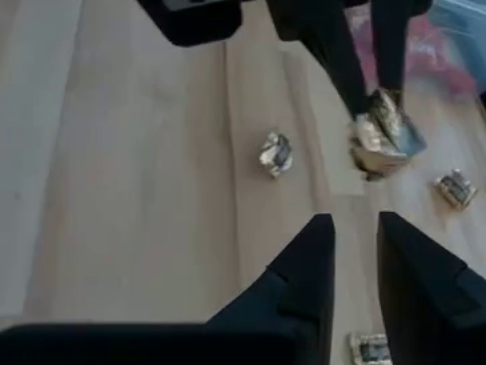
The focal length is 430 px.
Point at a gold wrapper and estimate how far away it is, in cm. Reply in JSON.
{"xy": [454, 187], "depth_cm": 47.2}
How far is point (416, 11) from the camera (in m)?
0.206
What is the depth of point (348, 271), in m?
0.373
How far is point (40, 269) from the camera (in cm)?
26.9
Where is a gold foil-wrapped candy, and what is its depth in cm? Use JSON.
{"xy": [277, 153], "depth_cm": 38.0}
